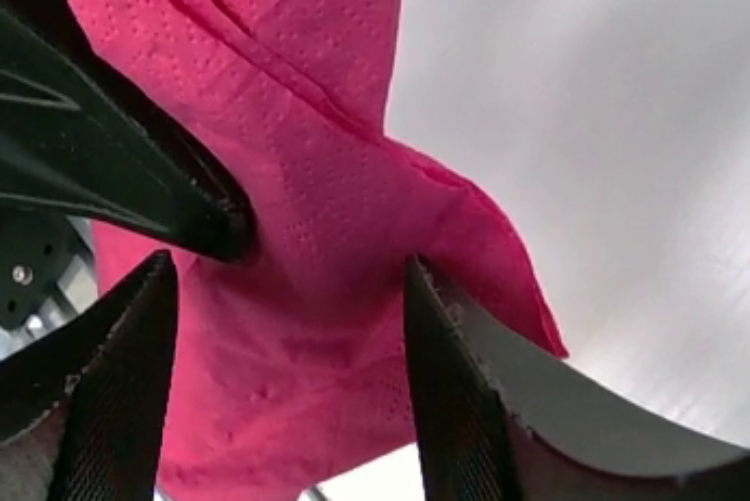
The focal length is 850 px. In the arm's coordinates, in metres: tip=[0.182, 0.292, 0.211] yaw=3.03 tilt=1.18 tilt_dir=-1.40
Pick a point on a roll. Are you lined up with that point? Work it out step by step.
Roll: pixel (280, 191)
Going straight down, the gripper lands at: (288, 270)
Gap right in the image ≈ 0.010 m
Gap up in the image ≈ 0.010 m
Image right, in the arm's axes = (cos(yaw), sin(yaw)) = (cos(3.03), sin(3.03)) = (-0.994, 0.111)
Image up, in the arm's axes = (-sin(yaw), cos(yaw)) = (-0.111, -0.994)
Move = gap right × image right + gap up × image up = 0.010 × (-0.994, 0.111) + 0.010 × (-0.111, -0.994) = (-0.011, -0.009) m
Target = tip + move = (0.182, 0.292) + (-0.011, -0.009) = (0.171, 0.283) m
Distance to move = √((-0.011)² + (-0.009)²) = 0.014 m
Lined up (within 0.02 m)? 0.014 < 0.02, so yes
